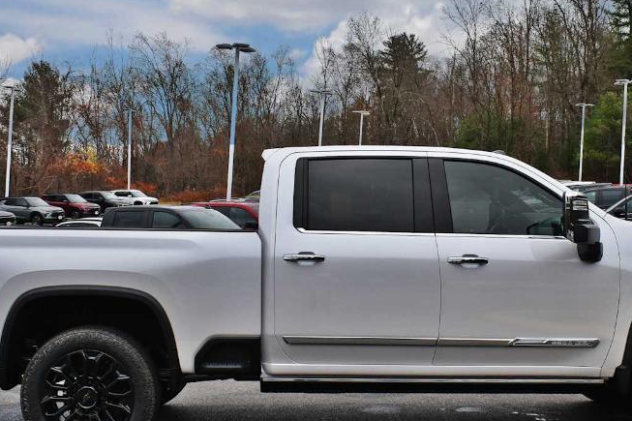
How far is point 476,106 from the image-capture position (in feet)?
212

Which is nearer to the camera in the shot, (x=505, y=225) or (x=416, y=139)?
(x=505, y=225)

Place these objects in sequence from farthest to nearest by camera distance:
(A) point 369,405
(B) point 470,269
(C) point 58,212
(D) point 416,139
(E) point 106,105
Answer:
(E) point 106,105 → (D) point 416,139 → (C) point 58,212 → (A) point 369,405 → (B) point 470,269

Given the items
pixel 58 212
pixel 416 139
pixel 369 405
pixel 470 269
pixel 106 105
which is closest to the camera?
pixel 470 269

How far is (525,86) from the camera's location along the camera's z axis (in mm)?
64787

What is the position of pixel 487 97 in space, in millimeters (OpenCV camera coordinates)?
(12969, -8570, 64915)

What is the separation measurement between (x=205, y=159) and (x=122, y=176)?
7705 mm

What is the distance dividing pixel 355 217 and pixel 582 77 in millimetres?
65665

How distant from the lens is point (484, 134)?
6373 centimetres

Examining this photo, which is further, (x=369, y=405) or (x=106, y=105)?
(x=106, y=105)

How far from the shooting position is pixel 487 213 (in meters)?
5.20

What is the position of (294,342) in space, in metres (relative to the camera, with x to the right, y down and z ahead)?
(-0.12, 0.78, 5.08)

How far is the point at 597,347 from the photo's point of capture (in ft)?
16.6

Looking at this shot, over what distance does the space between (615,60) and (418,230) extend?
213 ft

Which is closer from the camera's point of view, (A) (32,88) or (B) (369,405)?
(B) (369,405)

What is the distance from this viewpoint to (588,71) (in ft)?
217

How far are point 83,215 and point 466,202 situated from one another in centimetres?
4685

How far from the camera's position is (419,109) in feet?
216

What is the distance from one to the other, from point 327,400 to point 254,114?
63998 millimetres

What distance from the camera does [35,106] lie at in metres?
69.5

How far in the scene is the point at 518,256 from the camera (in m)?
5.04

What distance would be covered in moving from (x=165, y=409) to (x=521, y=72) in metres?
62.6

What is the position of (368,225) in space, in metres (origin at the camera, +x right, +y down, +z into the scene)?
(0.31, 0.09, 5.17)
